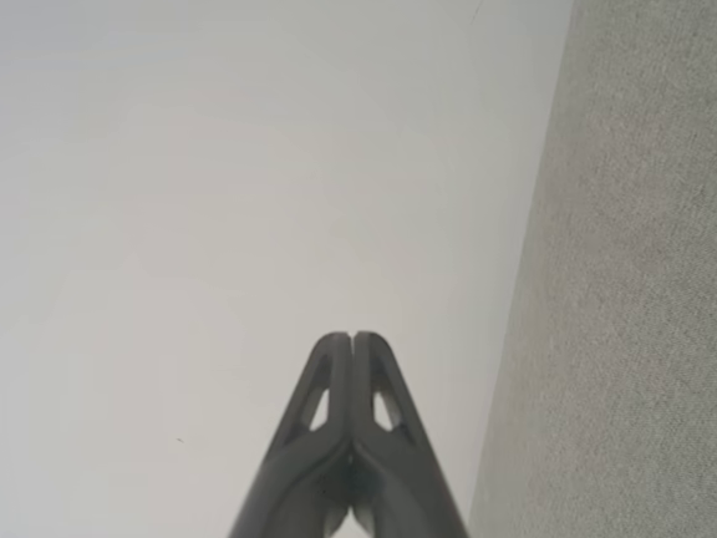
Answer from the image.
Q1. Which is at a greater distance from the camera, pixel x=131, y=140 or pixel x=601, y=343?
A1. pixel x=131, y=140

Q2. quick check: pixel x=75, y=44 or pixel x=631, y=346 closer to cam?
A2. pixel x=631, y=346

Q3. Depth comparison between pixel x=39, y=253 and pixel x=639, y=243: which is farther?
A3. pixel x=39, y=253

